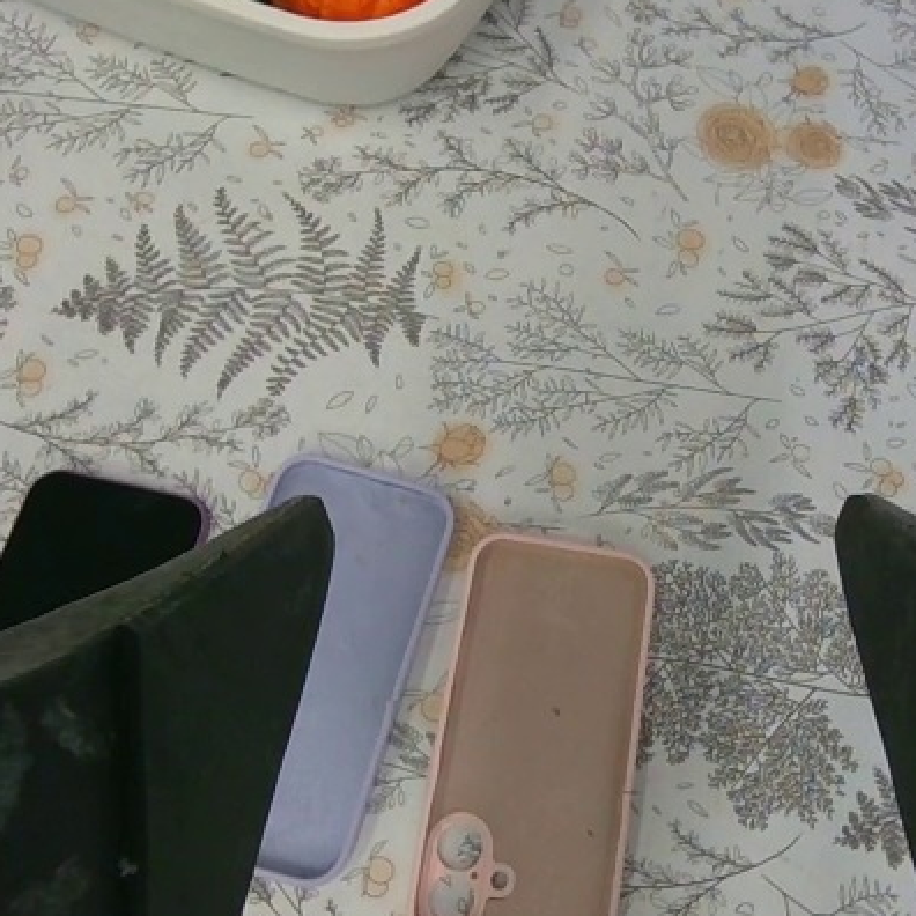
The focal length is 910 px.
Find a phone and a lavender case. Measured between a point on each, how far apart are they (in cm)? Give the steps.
Phone: pixel (86, 533), depth ≈ 35.2 cm
Lavender case: pixel (389, 523), depth ≈ 36.9 cm
Difference in the image plane ≈ 11.5 cm
Depth difference = 36.9 - 35.2 = 1.7 cm
Straight-line distance = sqrt(difference in the image plane^2 + depth difference^2) = sqrt(11.5^2 + 1.7^2) = 11.6 cm
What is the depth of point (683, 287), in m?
0.423
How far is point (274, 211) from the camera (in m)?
0.414
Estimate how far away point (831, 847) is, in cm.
35.0
